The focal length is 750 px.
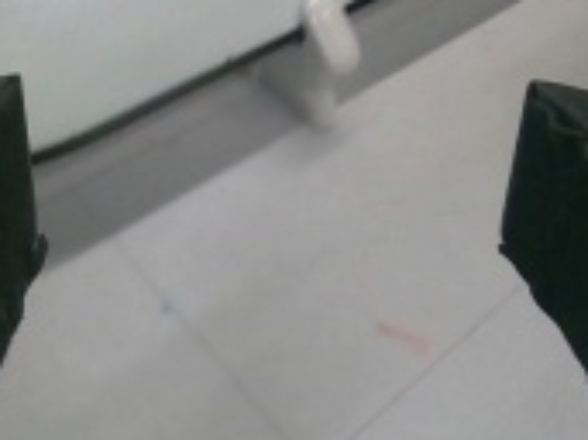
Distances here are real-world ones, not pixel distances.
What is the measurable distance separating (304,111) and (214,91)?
0.028 meters

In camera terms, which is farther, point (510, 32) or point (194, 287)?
point (510, 32)

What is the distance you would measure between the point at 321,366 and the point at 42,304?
0.066 m

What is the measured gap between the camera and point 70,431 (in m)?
0.154

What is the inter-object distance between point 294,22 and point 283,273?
66mm

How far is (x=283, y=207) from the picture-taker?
0.203 m

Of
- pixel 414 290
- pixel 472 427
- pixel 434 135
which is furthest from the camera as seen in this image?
pixel 434 135

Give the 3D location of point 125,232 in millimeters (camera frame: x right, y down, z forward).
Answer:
(-43, 3, 187)

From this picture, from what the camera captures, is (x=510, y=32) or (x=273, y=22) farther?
(x=510, y=32)

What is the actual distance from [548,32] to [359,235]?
0.131m

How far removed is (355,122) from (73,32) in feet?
0.316

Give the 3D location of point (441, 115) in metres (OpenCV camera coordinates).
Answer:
(0.046, -0.033, 0.240)

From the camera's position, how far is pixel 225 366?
171 mm

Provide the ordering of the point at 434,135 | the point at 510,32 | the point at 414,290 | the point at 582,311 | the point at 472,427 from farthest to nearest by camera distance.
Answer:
the point at 510,32, the point at 434,135, the point at 414,290, the point at 472,427, the point at 582,311

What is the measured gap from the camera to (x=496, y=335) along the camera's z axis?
194mm

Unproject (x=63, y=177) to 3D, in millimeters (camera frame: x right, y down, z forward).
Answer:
(-61, -11, 192)

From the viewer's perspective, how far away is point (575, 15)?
0.958 ft

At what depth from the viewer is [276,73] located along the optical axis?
0.220 meters

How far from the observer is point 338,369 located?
0.582ft

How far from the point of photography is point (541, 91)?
10.4cm

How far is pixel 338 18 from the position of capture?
202 mm

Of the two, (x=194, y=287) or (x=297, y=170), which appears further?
(x=297, y=170)

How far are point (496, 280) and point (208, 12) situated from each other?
0.103 meters
